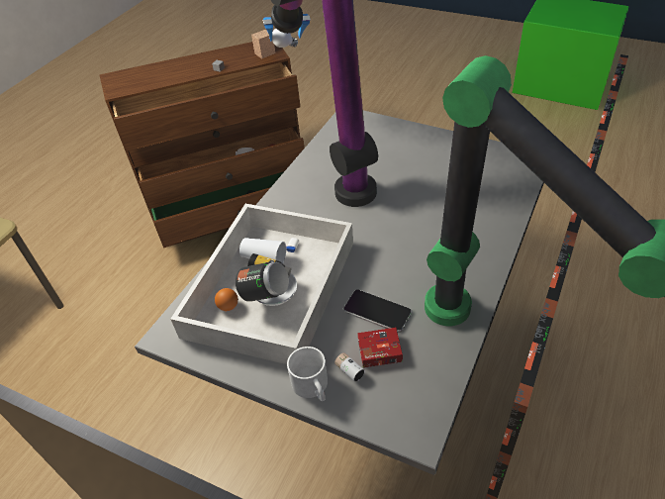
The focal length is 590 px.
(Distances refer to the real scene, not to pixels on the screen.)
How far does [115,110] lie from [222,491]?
5.591 feet

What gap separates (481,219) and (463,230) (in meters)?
0.465

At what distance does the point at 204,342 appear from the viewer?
1.374m

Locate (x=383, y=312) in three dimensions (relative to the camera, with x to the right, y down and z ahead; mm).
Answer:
(121, 149, 1398)

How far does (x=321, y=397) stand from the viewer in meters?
1.210

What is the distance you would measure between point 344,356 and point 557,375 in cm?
117.8

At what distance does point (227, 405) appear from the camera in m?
2.151

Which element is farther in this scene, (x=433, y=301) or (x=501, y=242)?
(x=501, y=242)

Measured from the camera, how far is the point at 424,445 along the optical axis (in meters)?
1.170

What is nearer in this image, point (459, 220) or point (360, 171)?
point (459, 220)

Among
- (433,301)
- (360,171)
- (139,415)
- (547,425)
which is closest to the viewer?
(433,301)

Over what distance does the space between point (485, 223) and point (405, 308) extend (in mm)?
378

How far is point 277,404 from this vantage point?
4.137 ft

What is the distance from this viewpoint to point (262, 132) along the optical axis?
2.500 meters

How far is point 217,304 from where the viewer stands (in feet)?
4.643

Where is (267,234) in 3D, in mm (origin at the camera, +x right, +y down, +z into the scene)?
(-175, -42, 1620)

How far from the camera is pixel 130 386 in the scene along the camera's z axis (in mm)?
2238

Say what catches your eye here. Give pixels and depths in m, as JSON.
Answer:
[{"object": "cup", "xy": [263, 249], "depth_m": 1.494}, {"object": "phone", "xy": [377, 310], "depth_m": 1.404}, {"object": "box", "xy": [380, 348], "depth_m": 1.303}, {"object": "bulb", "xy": [283, 39], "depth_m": 1.671}]
